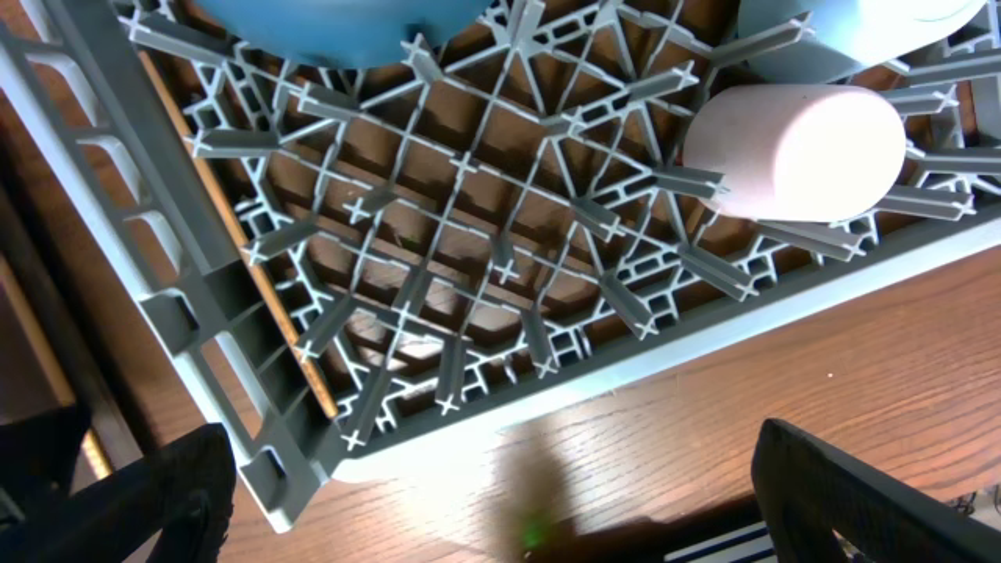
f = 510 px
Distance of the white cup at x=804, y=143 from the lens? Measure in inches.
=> About 8.4 in from the camera.
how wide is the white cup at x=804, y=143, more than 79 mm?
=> No
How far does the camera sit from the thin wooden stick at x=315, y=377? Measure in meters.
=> It's roughly 0.331 m from the lens.
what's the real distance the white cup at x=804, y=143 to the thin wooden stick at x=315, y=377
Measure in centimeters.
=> My estimate is 30.1 cm.
